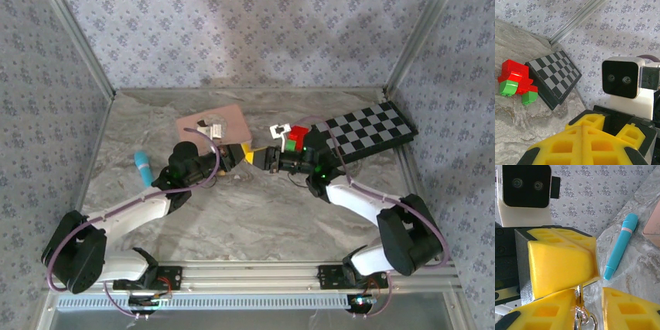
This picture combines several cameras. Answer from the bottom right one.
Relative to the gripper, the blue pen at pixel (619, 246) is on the right.
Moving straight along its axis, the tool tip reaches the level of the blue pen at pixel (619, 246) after 34.6cm.
